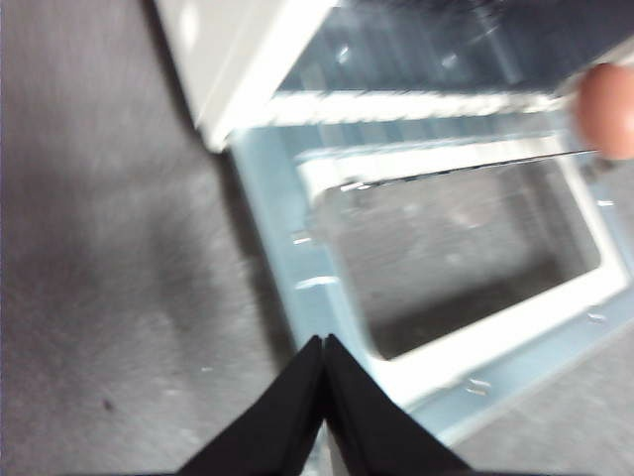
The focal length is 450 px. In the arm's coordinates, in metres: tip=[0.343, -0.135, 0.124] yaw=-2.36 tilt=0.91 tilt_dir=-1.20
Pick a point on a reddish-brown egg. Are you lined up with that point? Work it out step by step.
Reddish-brown egg: pixel (604, 109)
Spot straight below the gripper: (223, 393)
Error right in the picture ≈ 0.200 m
Error up in the picture ≈ 0.169 m
Picture right, in the arm's axes = (cos(yaw), sin(yaw)) = (cos(-2.36), sin(-2.36)) = (-0.710, -0.704)
Picture up, in the arm's axes = (-sin(yaw), cos(yaw)) = (0.704, -0.710)
Move = error right × picture right + error up × picture up = 0.200 × (-0.710, -0.704) + 0.169 × (0.704, -0.710) = (-0.023, -0.261) m
New position = tip + move = (0.343, -0.135) + (-0.023, -0.261) = (0.320, -0.396) m
Length of the move = √((-0.023)² + (-0.261)²) = 0.262 m
Lined up (within 0.02 m)? 0.262 ≥ 0.02, so no
